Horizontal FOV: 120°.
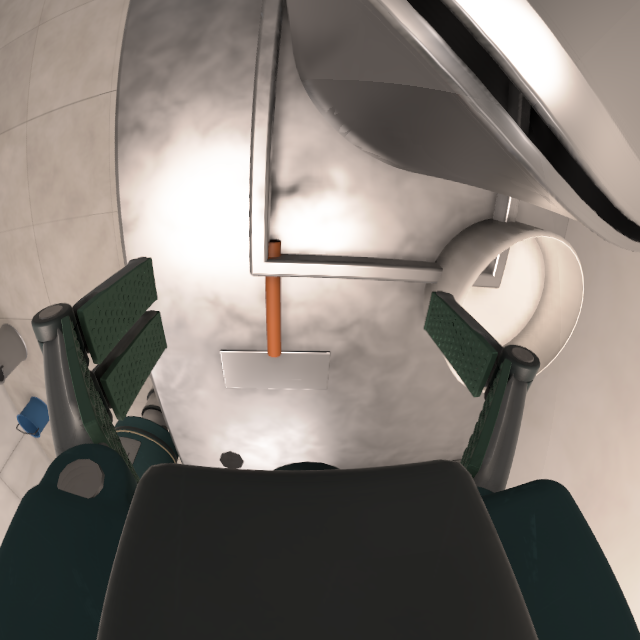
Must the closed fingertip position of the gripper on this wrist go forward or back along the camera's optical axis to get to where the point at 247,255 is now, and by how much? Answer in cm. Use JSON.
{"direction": "forward", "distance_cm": 23.5}

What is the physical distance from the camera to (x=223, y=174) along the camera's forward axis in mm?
354

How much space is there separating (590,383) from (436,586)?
0.992m

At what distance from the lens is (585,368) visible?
64.8 cm

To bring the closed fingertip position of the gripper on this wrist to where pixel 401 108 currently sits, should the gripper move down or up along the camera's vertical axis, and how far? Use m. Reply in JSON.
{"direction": "up", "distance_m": 0.102}

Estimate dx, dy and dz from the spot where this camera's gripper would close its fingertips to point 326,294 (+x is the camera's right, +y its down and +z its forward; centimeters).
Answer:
(2.4, -3.0, 27.3)

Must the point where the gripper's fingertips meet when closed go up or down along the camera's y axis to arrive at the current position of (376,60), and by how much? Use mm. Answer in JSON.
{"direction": "up", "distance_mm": 105}

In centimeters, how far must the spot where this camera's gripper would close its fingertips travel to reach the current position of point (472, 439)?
11.8

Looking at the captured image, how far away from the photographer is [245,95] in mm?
306

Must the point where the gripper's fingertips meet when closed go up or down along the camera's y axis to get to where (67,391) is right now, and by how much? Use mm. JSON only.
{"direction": "down", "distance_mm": 26}

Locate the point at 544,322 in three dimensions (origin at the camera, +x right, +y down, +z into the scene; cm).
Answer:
(41.5, 0.5, 46.1)

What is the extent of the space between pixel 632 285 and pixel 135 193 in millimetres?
1064

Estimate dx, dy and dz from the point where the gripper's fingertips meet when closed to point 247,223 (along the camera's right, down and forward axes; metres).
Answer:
(-0.082, -0.122, 0.214)

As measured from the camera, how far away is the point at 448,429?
0.627 metres

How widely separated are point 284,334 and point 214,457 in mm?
367

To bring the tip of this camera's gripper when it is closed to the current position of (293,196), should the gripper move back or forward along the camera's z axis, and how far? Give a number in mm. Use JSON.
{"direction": "forward", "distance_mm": 202}

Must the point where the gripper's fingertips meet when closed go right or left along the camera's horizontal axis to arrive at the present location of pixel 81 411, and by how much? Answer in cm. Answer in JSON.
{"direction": "left", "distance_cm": 3.9}

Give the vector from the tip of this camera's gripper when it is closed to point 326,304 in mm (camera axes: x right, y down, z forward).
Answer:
(25, -15, 280)

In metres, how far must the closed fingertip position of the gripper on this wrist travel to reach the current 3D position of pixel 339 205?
0.260

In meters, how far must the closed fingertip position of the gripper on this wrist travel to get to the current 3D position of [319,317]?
0.290
